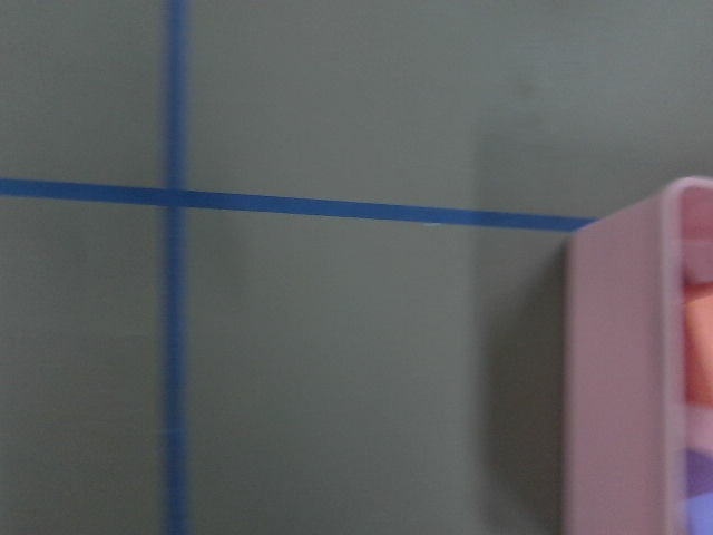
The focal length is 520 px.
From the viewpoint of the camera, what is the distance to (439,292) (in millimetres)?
333

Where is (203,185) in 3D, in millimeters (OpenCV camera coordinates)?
(-95, -52, 320)

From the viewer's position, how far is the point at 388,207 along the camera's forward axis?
332mm

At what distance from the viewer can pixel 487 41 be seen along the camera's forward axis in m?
0.345

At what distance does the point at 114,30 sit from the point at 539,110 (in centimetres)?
27.7

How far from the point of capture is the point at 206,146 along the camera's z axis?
0.321m

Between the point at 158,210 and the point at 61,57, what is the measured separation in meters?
0.110

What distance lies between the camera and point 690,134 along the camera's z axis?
1.175 feet

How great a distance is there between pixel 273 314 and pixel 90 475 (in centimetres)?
14.1

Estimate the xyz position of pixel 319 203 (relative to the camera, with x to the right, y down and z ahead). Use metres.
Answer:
(-0.024, -0.042, 0.327)

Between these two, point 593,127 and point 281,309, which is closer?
point 281,309

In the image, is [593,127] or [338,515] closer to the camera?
[338,515]

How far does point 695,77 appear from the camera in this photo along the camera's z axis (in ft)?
1.185

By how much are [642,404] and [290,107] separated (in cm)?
26.7

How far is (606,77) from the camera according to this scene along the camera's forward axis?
35.4 cm

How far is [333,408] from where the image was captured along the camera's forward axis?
0.322 m

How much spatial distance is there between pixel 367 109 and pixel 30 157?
207 millimetres

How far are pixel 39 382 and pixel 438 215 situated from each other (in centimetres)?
26.2

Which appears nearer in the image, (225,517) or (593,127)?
(225,517)

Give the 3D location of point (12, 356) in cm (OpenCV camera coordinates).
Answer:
(-20.2, 5.1, 30.2)

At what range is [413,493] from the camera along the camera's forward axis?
1.063ft
